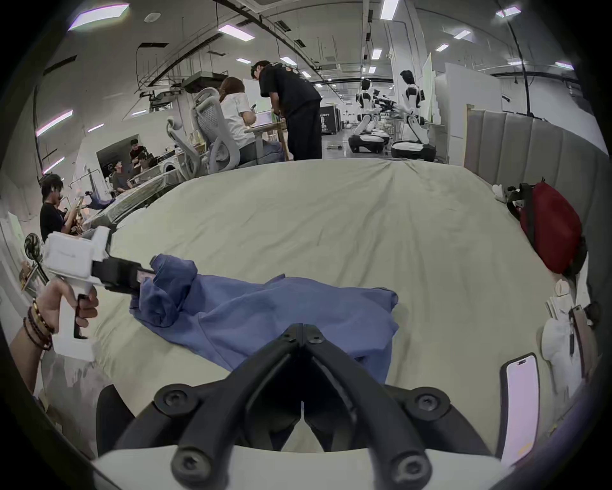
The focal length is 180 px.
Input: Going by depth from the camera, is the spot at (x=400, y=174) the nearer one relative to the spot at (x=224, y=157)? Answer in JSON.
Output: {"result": true}
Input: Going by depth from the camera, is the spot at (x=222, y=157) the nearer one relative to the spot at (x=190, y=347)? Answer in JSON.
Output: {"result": false}
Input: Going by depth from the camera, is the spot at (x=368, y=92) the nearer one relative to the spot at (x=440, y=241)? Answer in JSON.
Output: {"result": false}
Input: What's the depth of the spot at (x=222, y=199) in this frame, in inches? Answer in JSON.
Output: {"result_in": 24.8}
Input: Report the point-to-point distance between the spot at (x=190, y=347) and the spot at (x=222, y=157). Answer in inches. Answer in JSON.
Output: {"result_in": 52.6}
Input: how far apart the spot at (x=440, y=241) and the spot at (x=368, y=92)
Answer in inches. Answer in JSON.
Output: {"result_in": 148.7}
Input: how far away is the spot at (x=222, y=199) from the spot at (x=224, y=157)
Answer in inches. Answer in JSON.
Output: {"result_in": 30.0}
